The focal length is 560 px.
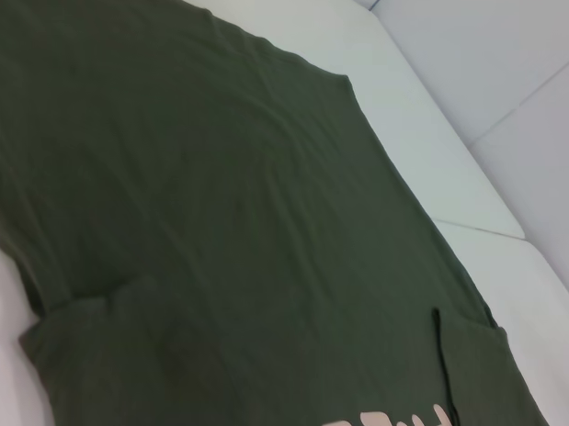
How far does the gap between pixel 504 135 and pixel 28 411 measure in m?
0.909

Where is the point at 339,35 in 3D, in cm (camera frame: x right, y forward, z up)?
(9.2, 94.0, 29.7)

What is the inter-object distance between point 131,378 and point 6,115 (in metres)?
0.187

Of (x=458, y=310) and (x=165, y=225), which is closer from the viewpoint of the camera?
(x=165, y=225)

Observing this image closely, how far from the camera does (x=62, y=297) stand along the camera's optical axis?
284 mm

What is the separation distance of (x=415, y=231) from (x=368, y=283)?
0.155 m

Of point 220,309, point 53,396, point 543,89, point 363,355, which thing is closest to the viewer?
point 53,396

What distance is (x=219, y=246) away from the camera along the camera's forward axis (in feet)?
1.318

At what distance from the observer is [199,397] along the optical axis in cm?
31.0

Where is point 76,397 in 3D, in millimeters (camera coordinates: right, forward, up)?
(-95, 258, -85)

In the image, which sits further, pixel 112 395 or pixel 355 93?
pixel 355 93

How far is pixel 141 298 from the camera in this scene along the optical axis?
32.5cm

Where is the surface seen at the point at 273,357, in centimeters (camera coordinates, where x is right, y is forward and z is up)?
(-0.7, 36.8, -9.5)

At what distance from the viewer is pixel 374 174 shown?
66.7 cm

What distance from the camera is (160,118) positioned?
456 mm

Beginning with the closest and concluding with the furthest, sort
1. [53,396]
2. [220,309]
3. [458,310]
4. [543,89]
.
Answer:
[53,396]
[220,309]
[458,310]
[543,89]

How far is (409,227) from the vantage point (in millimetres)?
634

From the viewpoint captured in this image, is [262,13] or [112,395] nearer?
[112,395]

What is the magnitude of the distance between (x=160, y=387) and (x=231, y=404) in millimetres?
46

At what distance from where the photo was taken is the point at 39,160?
13.57 inches

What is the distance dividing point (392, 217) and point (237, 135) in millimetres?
207

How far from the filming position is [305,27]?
2.813 feet

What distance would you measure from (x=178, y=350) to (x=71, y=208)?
0.107 m
